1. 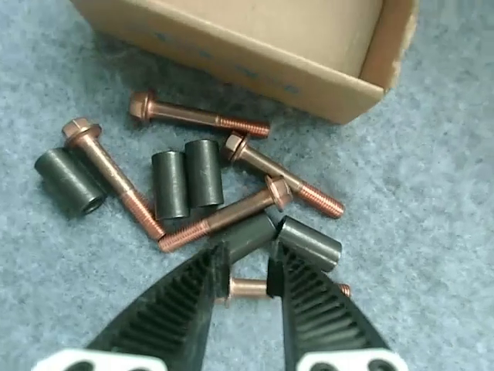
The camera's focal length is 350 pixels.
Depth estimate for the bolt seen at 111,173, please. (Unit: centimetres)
Around 18.3 cm.
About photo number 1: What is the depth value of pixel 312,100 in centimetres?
Around 17.7 cm.
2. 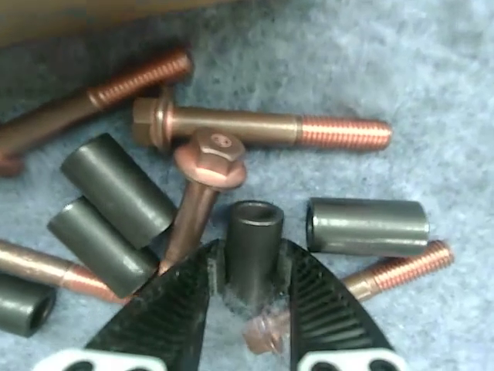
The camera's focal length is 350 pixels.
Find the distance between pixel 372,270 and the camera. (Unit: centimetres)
I'd estimate 12.2 cm.
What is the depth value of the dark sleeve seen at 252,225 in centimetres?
Close to 10.2 cm.
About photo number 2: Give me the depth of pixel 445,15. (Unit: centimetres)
Maybe 9.5 cm.
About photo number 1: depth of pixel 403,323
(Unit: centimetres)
It's 19.3 cm away.
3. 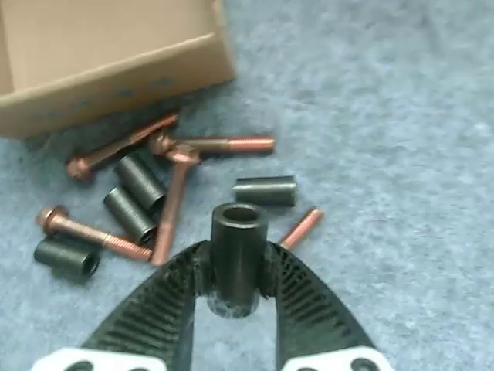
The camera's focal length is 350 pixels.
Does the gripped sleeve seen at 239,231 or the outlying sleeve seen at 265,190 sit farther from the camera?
Farther: the outlying sleeve
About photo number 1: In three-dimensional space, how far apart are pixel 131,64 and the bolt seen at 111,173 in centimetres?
Around 6.4 cm.
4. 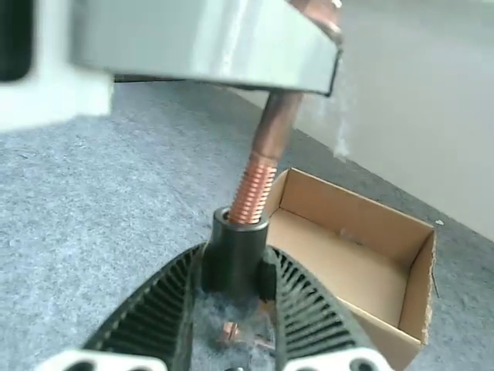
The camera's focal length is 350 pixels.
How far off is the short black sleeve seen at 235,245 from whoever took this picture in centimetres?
It's roughly 10.7 cm from the lens.
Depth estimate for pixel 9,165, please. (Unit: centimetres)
The depth is 36.5 cm.
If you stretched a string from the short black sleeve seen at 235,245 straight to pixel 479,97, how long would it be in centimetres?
I'd say 41.6 cm.
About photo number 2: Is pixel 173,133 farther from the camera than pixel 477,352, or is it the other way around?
It's pixel 477,352.
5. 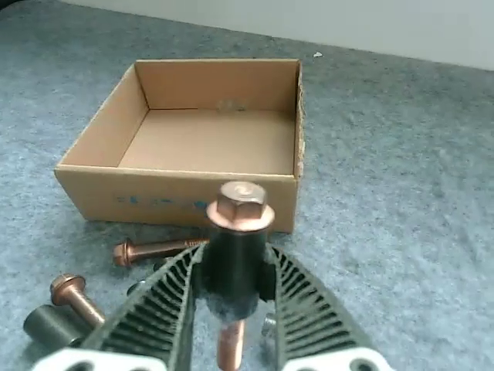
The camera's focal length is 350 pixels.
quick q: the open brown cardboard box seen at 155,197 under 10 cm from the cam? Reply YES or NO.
NO
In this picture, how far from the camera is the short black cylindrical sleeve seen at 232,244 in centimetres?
Maybe 10.3 cm.
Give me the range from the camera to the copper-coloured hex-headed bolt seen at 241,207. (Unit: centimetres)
10.0 cm or so.
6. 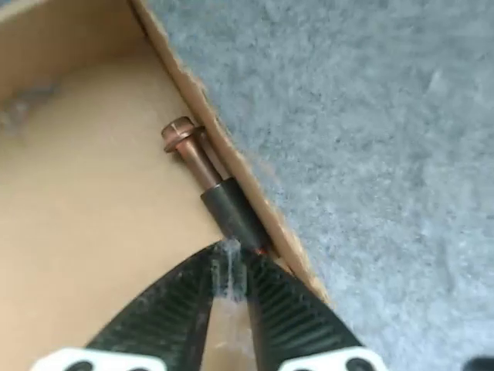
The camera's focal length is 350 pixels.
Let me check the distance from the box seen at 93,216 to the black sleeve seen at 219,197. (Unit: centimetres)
Best guess: 6.5 cm.
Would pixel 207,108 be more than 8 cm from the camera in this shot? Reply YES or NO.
YES
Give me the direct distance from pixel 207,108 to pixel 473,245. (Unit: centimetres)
Estimated: 13.8 cm.
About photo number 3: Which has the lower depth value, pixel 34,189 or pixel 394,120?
Pixel 394,120 is nearer.
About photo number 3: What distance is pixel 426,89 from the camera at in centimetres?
Approximately 19.5 cm.
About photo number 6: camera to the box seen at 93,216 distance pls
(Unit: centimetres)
That's 17.1 cm.
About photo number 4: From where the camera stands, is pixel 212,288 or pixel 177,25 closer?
That's pixel 177,25.
